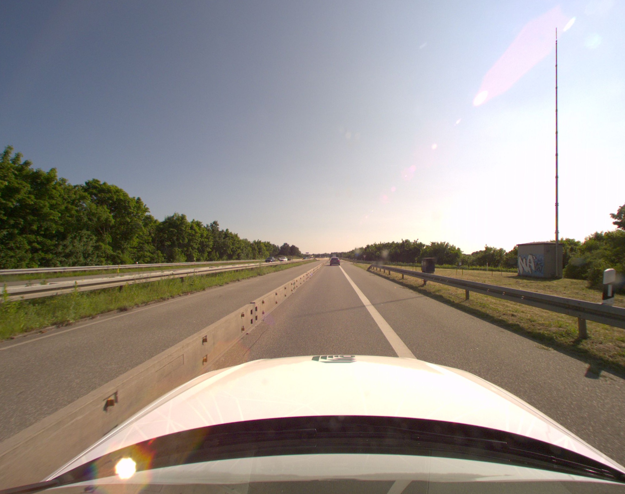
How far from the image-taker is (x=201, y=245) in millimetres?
53514

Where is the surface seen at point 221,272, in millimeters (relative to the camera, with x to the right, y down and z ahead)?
(-6178, 1800, 18700)

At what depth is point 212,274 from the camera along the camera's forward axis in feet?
62.5

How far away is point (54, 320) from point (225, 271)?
13089 millimetres

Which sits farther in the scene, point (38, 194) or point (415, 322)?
point (38, 194)

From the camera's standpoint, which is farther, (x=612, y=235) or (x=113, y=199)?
(x=113, y=199)

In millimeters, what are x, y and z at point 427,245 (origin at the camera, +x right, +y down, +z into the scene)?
(25435, -339, 56732)

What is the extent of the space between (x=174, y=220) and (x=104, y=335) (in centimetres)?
4395

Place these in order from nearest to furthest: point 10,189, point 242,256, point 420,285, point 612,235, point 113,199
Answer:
point 420,285 → point 612,235 → point 10,189 → point 113,199 → point 242,256

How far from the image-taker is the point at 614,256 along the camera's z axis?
12518 mm

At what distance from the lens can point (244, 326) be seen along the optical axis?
5124 millimetres

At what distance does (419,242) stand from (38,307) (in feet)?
206

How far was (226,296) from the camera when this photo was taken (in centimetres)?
1100

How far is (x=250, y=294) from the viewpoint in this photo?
1143cm

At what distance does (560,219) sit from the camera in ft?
65.3

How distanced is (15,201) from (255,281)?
1931 cm

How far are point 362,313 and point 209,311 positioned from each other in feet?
14.4

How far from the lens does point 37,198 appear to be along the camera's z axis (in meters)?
23.4

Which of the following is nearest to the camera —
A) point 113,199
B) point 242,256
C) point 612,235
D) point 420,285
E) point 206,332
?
point 206,332

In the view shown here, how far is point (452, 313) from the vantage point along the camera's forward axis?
6.53 meters

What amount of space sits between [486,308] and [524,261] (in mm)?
21105

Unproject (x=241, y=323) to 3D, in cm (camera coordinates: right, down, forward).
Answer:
(-132, 143, 508)
